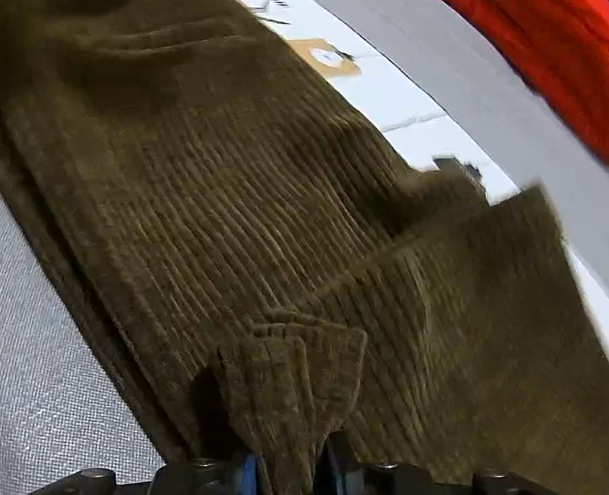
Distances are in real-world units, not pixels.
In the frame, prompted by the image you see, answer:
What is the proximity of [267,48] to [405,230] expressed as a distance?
6.05 inches

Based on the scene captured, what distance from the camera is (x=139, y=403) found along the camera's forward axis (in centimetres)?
17.0

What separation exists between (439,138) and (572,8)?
0.56 metres

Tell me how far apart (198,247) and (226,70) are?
0.439ft

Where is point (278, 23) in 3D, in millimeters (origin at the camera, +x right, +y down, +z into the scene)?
(-24, -221, 444)

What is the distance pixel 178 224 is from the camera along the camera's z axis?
0.21 meters

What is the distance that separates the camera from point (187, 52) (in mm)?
272

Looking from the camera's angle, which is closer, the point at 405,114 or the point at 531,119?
the point at 405,114

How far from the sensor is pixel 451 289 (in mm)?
232

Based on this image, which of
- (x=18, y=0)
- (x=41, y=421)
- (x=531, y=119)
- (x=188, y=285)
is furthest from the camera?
(x=531, y=119)

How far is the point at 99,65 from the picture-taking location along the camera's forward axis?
0.24 meters

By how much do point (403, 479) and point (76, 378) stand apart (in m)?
0.14

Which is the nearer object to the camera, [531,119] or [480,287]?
[480,287]

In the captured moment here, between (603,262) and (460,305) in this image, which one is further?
(603,262)

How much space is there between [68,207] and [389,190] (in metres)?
0.17

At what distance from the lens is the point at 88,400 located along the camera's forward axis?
165mm

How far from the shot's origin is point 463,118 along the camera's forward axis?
1.693 feet

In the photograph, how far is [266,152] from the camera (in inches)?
10.31

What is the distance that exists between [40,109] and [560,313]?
0.987 ft

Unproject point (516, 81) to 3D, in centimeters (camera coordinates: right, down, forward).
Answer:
(38.0, -31.2, 79.6)

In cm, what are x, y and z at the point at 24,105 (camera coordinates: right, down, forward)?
(-13.9, -7.7, 21.3)

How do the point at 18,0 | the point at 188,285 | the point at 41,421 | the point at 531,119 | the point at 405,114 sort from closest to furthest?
the point at 41,421 < the point at 188,285 < the point at 18,0 < the point at 405,114 < the point at 531,119

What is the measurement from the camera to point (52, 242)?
0.627 feet
